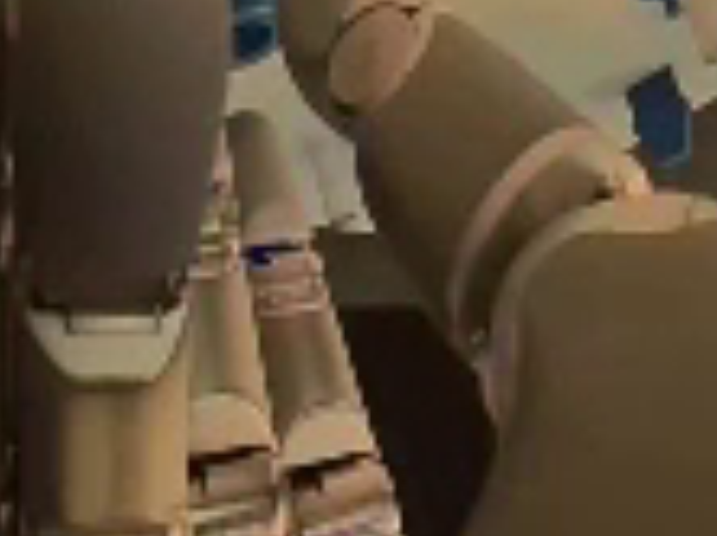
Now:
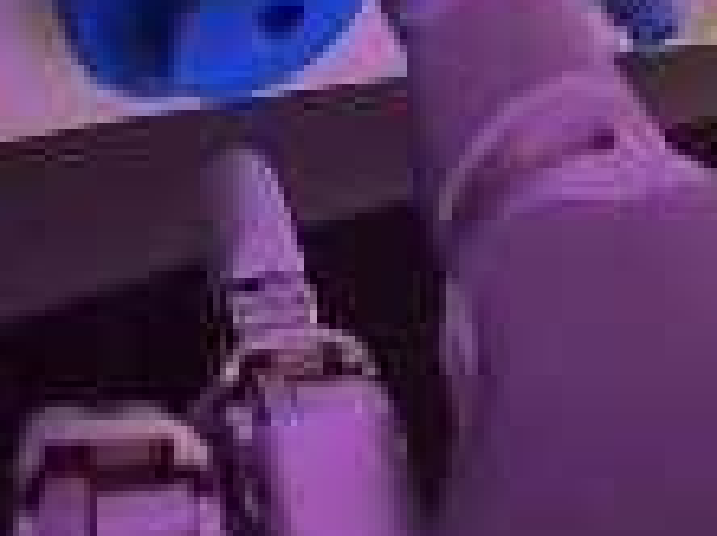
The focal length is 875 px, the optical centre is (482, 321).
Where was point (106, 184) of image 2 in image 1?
out of view
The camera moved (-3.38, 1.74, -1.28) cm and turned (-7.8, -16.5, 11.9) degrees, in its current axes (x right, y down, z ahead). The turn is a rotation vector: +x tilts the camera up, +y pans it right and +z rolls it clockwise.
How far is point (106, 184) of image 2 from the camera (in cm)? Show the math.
Same point in image 1: out of view, so can't triangulate
Depth ≈ 19.7 cm
